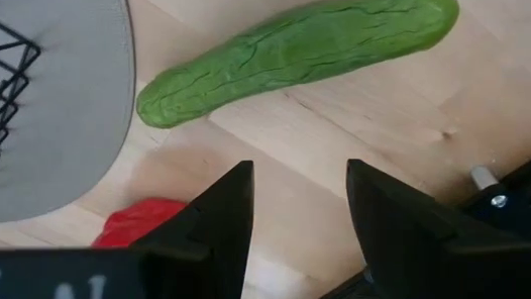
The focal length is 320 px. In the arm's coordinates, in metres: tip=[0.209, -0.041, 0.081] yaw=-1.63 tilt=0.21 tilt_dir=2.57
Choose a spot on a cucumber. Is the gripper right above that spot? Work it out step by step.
Cucumber: pixel (298, 44)
Where the gripper would land: (303, 66)
Offset right in the image ~ -0.004 m
Offset up in the image ~ 0.026 m
Image right, in the arm's axes = (cos(yaw), sin(yaw)) = (cos(-1.63), sin(-1.63)) = (-0.059, -0.998)
Image up, in the arm's axes = (-sin(yaw), cos(yaw)) = (0.998, -0.059)
Move = offset right * image right + offset up * image up = -0.004 * (-0.059, -0.998) + 0.026 * (0.998, -0.059) = (0.026, 0.002) m
New position = tip + move = (0.209, -0.041) + (0.026, 0.002) = (0.235, -0.039) m
Length of the move = sqrt(0.026**2 + 0.002**2) = 0.026 m
Lined up (within 0.02 m)? 0.026 >= 0.02, so no
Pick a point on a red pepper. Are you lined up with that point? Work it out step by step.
Red pepper: pixel (142, 223)
Where the gripper would land: (303, 66)
Offset right in the image ~ -0.109 m
Offset up in the image ~ -0.114 m
Image right, in the arm's axes = (cos(yaw), sin(yaw)) = (cos(-1.63), sin(-1.63)) = (-0.059, -0.998)
Image up, in the arm's axes = (-sin(yaw), cos(yaw)) = (0.998, -0.059)
Move = offset right * image right + offset up * image up = -0.109 * (-0.059, -0.998) + (-0.114) * (0.998, -0.059) = (-0.107, 0.116) m
New position = tip + move = (0.209, -0.041) + (-0.107, 0.116) = (0.102, 0.075) m
Length of the move = sqrt((-0.107)**2 + 0.116**2) = 0.158 m
Lined up (within 0.02 m)? 0.158 >= 0.02, so no
